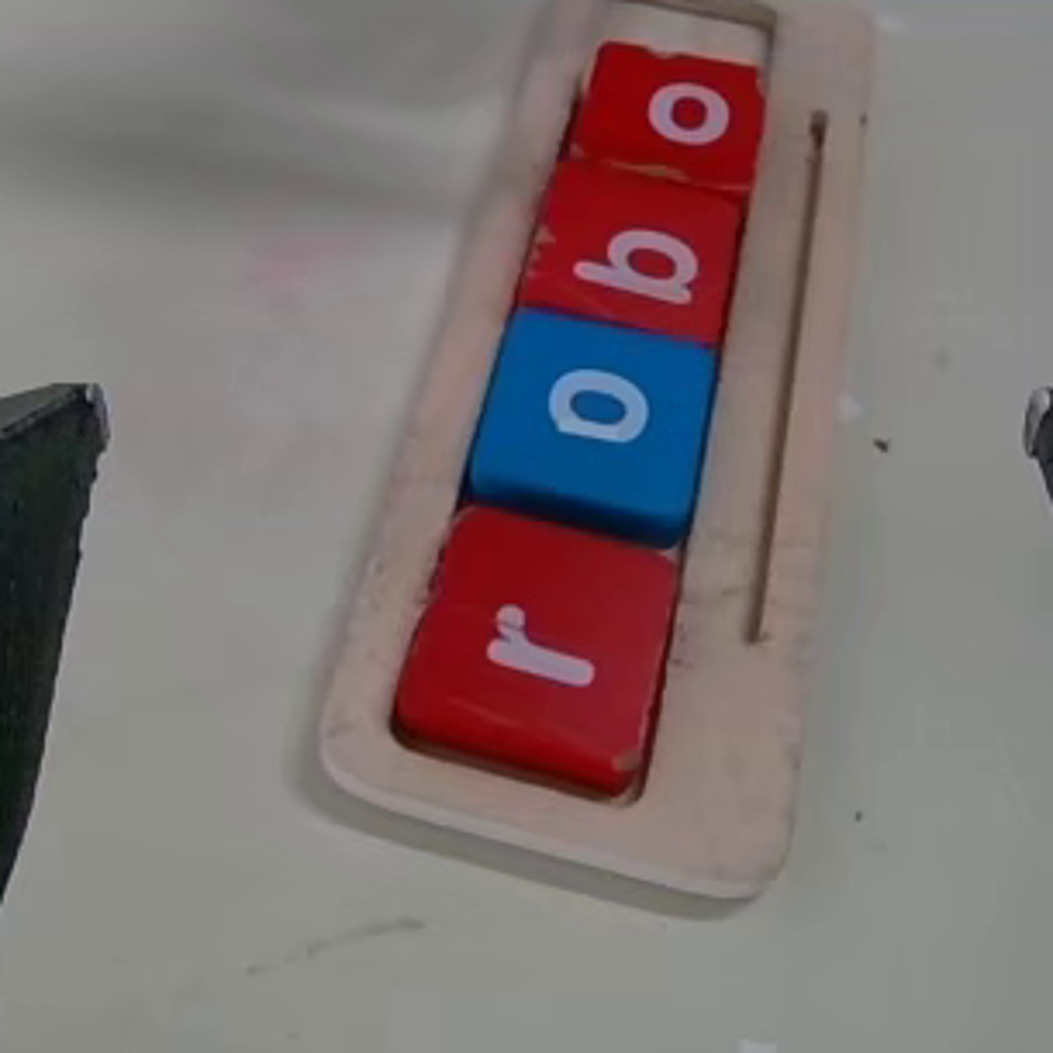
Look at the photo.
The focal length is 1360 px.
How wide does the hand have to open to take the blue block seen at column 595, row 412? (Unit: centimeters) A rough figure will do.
About 3 centimeters

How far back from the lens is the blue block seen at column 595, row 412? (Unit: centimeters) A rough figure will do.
About 18 centimeters

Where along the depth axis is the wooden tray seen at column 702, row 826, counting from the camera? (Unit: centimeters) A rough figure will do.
About 15 centimeters

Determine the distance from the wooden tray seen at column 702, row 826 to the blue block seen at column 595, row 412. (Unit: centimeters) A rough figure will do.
About 6 centimeters

